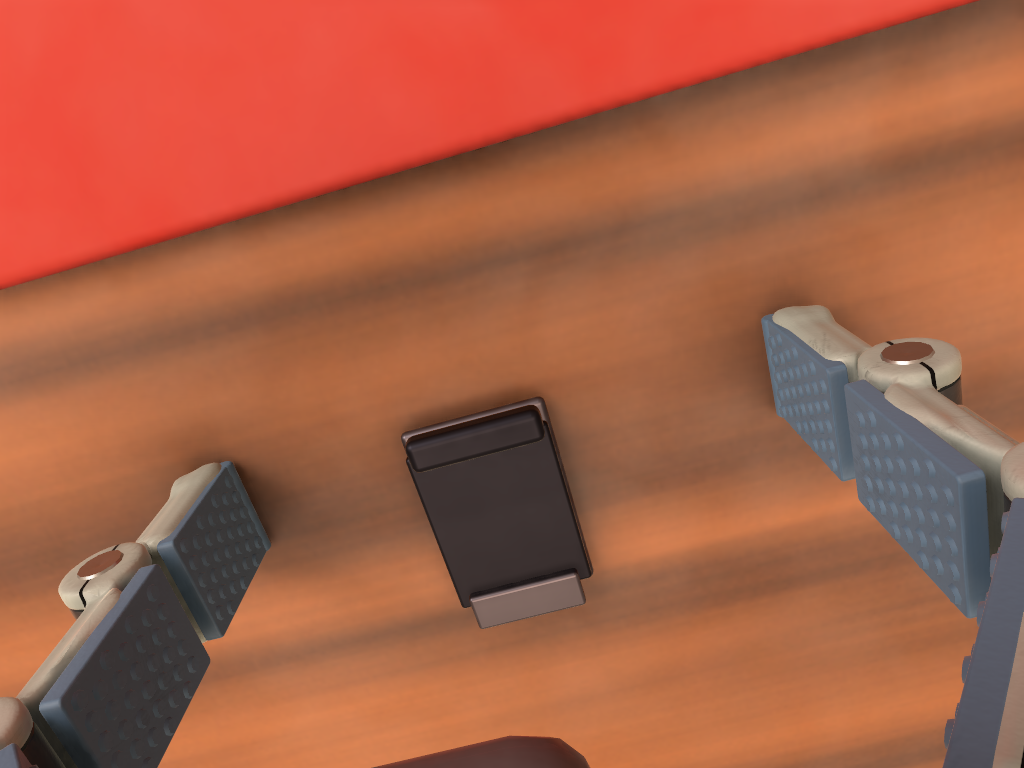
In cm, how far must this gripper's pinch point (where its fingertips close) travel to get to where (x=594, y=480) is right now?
2.6

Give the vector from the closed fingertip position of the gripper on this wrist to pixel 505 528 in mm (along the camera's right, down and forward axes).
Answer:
(0, 19, 9)

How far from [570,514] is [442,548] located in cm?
3.1

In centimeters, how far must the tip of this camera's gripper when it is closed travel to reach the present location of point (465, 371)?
1.9

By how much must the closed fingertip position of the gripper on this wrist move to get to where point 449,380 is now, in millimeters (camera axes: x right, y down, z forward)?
(-12, -15, 2)

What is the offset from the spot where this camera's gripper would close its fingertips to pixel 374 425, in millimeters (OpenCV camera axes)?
(-30, -5, 5)

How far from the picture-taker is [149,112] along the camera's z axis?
14.4 cm

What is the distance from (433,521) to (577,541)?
34 millimetres

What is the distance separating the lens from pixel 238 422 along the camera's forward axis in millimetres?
176

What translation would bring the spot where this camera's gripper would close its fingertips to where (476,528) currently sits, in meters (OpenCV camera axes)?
(-0.006, 0.019, 0.008)

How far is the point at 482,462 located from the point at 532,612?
4.2 centimetres

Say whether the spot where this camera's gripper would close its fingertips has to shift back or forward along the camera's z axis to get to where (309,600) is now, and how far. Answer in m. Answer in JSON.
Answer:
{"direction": "forward", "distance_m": 0.023}

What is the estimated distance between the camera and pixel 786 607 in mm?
199

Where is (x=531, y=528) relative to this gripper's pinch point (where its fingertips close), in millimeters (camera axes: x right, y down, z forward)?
(6, 19, 9)

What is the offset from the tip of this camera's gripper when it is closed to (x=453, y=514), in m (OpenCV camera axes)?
(-0.012, 0.016, 0.007)

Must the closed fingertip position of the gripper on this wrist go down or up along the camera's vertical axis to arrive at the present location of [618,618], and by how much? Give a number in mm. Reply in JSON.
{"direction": "down", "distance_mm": 46}

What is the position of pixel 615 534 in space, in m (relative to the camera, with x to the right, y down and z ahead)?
(0.025, 0.037, 0.189)

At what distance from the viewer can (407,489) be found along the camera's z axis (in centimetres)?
18.3

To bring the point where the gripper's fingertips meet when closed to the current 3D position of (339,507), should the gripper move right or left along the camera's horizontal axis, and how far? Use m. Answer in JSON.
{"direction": "left", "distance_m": 0.039}

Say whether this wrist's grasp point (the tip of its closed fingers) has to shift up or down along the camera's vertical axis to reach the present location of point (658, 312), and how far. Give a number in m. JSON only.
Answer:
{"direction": "up", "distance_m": 0.030}
